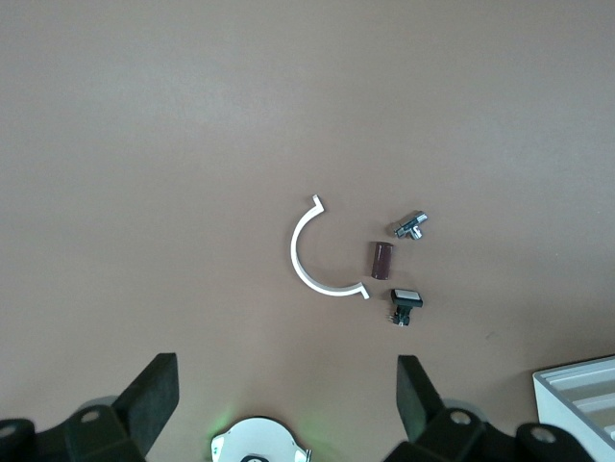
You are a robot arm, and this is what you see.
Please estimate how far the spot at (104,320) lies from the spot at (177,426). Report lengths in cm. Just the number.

25.5

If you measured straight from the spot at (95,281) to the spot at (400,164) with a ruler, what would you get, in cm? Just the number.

58.0

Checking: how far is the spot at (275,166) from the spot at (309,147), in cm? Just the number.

6.5

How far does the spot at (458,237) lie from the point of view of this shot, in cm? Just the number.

64.7

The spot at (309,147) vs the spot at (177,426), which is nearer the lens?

spot at (309,147)

